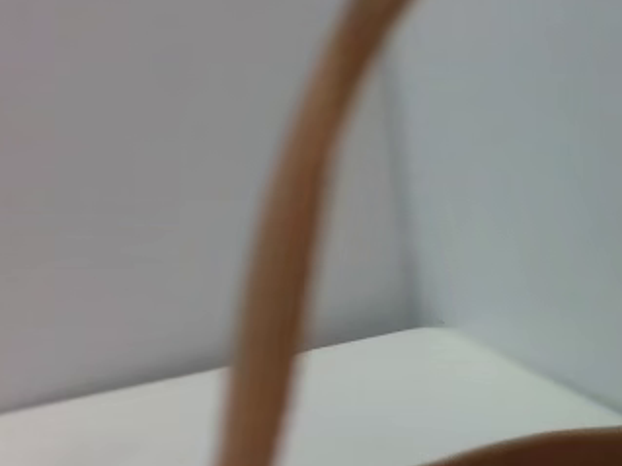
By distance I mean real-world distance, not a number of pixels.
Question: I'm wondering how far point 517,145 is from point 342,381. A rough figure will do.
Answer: The real-world distance between point 342,381 and point 517,145 is approximately 223 mm.

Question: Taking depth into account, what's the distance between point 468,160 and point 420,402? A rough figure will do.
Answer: The real-world distance between point 468,160 and point 420,402 is approximately 167 mm.

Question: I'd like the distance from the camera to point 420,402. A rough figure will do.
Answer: From the lens, point 420,402 is about 775 mm away.

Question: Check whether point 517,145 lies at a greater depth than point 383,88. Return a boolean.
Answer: false

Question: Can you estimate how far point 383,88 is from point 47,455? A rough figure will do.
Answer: The straight-line distance between point 47,455 and point 383,88 is 356 mm.

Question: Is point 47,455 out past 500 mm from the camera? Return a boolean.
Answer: true

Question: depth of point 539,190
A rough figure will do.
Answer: The picture puts point 539,190 at a depth of 715 mm.

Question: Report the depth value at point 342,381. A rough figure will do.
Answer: Point 342,381 lies at roughly 840 mm from the camera.

